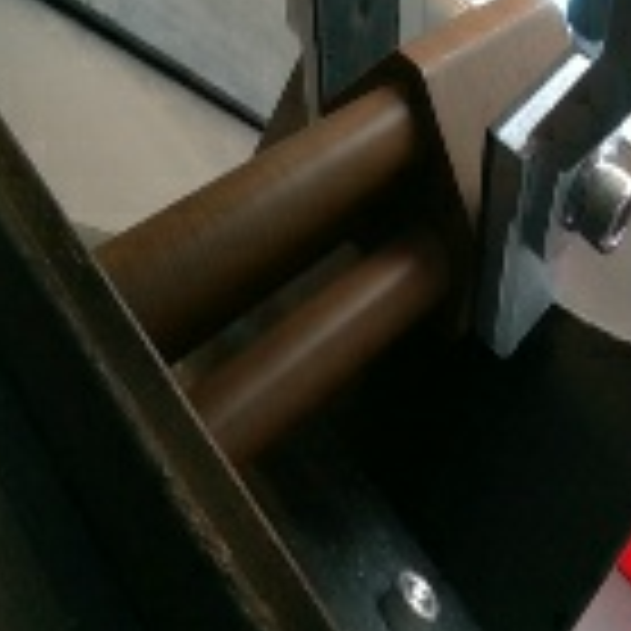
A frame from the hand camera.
Prompt: Compare the depth of the spot at (129, 565) and the spot at (556, 43). Which is farther?
Response: The spot at (556, 43) is the more distant one.

Prompt: Can you tell how far the spot at (624, 478) is from the camera?
Response: 0.134 m from the camera.

Prompt: Would the spot at (79, 338) be farther from the viewpoint than the spot at (24, 542)?
Response: No

Prompt: depth from camera for the spot at (342, 383)
Response: The camera is 0.116 m from the spot at (342, 383).

Prompt: What is the distance between the camera and the spot at (147, 251)?
Response: 0.099 m from the camera.

Prompt: Compute the norm of the vector from the spot at (342, 383) to the spot at (624, 478).
Response: They're about 0.062 m apart.

Prompt: how far apart the spot at (129, 565) and the spot at (147, 251)
Response: Around 0.031 m.

Prompt: Taking depth into account, what's the distance between the spot at (556, 43) and the spot at (79, 338)?
Response: It comes to 0.095 m.

